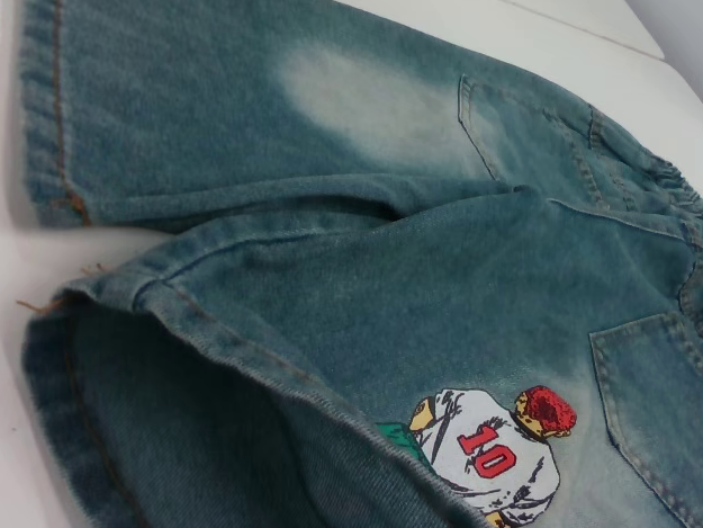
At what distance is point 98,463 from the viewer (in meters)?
0.183

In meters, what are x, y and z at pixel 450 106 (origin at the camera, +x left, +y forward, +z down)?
(-0.059, 0.412, -0.094)

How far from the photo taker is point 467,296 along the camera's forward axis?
1.012ft

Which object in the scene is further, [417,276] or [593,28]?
[593,28]

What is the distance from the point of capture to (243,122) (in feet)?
0.982

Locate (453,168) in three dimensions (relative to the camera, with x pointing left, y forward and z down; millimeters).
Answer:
(-55, 372, -52)

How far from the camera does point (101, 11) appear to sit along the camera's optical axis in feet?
0.940

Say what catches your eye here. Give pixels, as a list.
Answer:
- hem [219, 341]

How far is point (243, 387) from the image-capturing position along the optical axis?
20.6 cm

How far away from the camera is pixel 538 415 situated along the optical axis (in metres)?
0.289

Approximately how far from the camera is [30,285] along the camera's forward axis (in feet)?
0.664

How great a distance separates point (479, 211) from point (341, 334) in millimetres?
90

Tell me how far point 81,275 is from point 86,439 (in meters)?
0.054

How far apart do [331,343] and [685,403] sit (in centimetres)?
23.5

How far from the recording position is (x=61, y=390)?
0.189 meters

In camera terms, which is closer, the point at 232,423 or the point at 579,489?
the point at 232,423

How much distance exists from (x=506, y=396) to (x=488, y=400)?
11mm

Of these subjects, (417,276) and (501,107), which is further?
(501,107)
